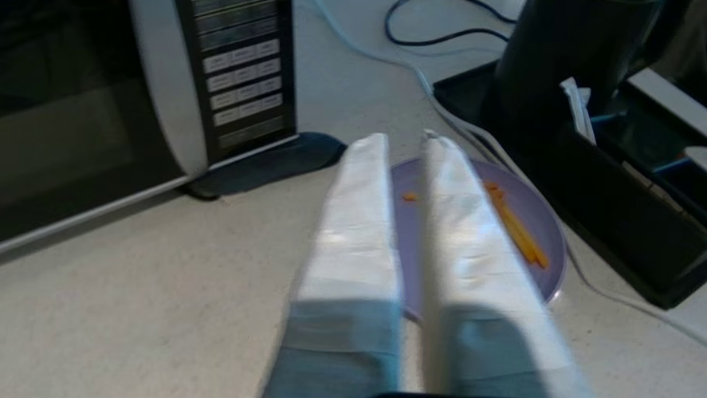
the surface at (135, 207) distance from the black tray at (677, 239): 50.0 cm
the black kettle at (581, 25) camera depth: 46.5 cm
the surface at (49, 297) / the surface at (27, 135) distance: 15.1 cm
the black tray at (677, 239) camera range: 43.7 cm
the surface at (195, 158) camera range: 47.0 cm
